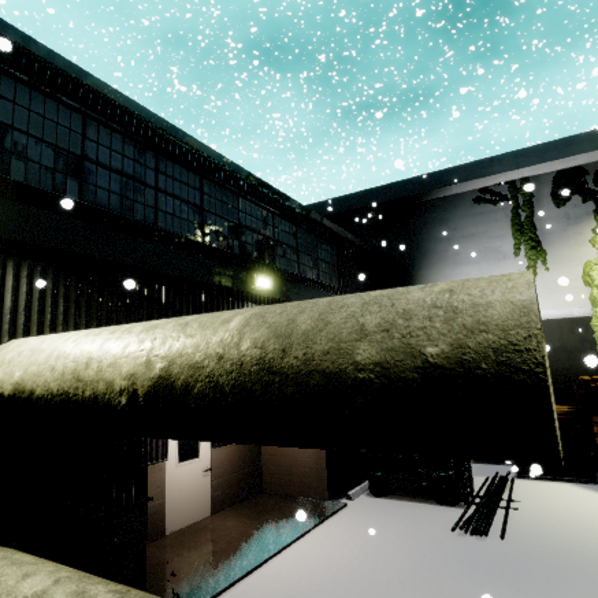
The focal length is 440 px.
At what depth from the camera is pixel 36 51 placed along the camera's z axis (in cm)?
547

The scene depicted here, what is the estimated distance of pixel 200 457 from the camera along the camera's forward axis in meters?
10.3

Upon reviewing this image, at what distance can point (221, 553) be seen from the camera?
8261mm

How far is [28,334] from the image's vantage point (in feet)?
16.8

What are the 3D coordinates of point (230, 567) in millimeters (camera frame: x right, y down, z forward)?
(-1216, 4638, 7680)

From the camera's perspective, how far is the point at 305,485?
11762 millimetres

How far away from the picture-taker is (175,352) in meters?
3.27

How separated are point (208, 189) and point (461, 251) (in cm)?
1195

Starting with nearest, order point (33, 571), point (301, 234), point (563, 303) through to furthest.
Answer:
point (33, 571) → point (301, 234) → point (563, 303)

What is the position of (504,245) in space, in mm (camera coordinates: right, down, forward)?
(7597, -2026, 16828)

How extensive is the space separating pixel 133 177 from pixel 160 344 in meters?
4.68

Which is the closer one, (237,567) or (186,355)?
(186,355)

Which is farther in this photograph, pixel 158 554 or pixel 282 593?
pixel 158 554

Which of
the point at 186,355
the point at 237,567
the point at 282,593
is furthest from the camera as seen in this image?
the point at 237,567

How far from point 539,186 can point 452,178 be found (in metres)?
3.03

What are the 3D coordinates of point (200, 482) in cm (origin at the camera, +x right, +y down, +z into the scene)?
(-235, 428, 1027)

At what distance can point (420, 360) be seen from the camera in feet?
7.80

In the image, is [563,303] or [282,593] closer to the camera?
[282,593]

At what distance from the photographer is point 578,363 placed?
18.8m

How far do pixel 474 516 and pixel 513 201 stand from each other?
11.6 m

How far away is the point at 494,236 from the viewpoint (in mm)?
17018

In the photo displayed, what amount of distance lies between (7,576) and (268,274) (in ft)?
24.3

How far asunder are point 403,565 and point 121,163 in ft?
27.2
